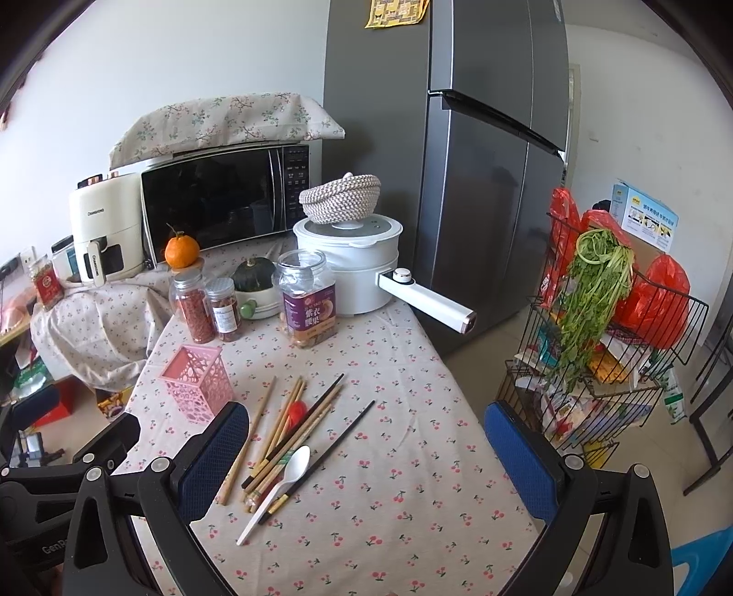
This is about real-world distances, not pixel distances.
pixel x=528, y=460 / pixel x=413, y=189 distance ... 68 centimeters
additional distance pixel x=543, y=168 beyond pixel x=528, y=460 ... 71 centimeters
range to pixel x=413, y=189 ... 64 centimeters
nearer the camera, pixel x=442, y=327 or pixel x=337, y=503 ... Pixel x=337, y=503
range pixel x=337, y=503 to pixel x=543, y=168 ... 116 centimeters
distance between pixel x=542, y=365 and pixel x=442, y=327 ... 41 centimeters
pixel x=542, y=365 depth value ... 49 centimeters
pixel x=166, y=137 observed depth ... 40 centimeters
